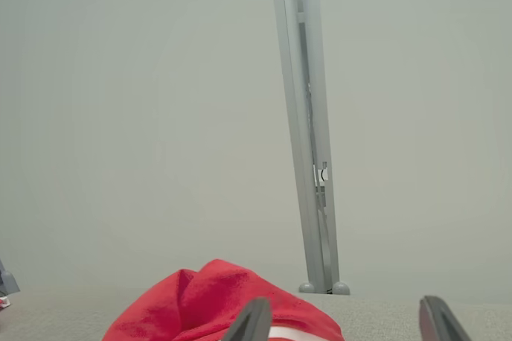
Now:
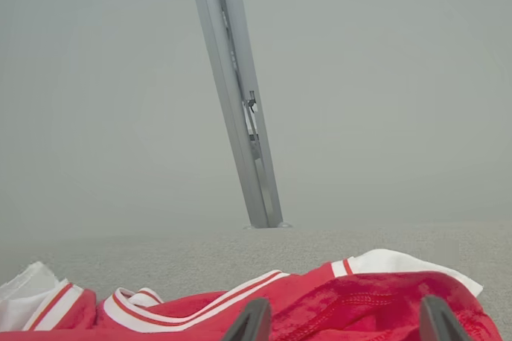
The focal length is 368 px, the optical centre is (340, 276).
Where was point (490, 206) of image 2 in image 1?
out of view
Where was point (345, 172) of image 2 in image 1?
[405, 236]
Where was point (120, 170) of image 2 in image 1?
[194, 218]
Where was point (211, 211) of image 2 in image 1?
[272, 262]
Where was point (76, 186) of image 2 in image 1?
[152, 229]
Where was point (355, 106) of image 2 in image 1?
[420, 176]
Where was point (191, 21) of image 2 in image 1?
[275, 93]
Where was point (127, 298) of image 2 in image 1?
out of view
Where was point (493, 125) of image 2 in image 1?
out of view
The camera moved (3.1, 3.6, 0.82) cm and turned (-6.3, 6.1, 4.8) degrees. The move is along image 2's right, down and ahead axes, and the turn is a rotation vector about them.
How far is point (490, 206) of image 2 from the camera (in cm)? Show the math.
In image 1: out of view, so can't triangulate
Depth by eye ≈ 70.6 cm
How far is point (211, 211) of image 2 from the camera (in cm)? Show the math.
In image 1: (272, 262)
Lens distortion: small
Corrected for the turn = (272, 262) rotated by (6.3, -6.1, -4.8) degrees = (227, 228)
Disparity in y = 228 - 211 = 17 px
Pixels from centre = 228 - 276 = -48 px
Depth = (focal length · move down - pixels from centre · move ahead) / disparity = (368 · 3.6 - (-48) · 0.82) / 17 = (1324.8 - (-39.36)) / 17 = 1364.16 / 17 = 80.2 cm
